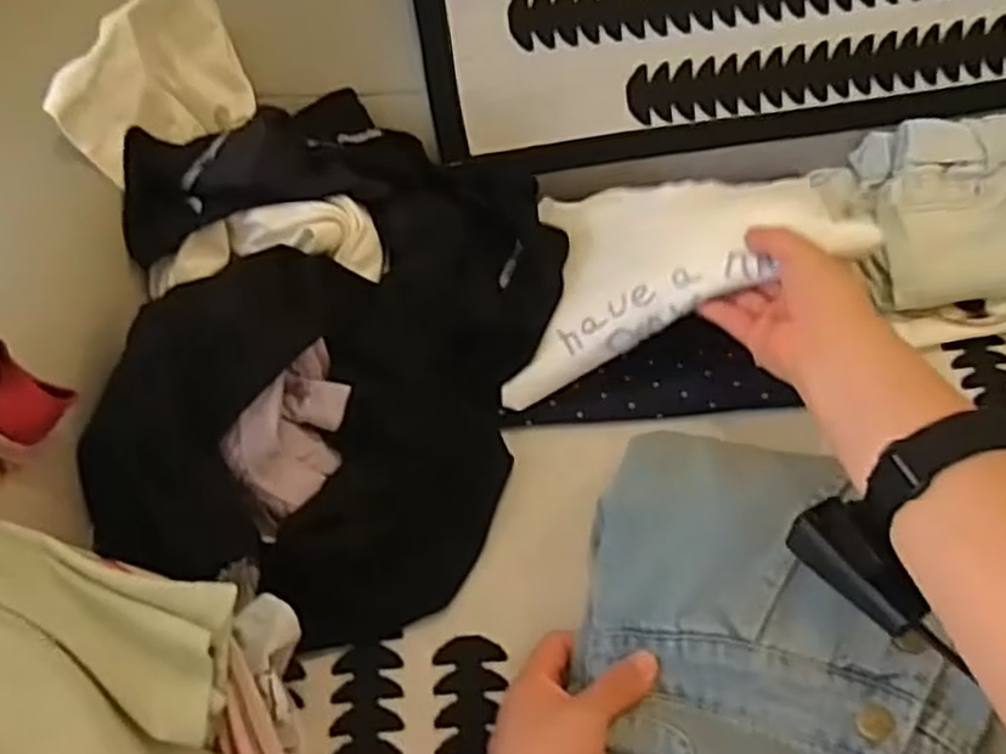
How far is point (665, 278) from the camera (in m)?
0.524
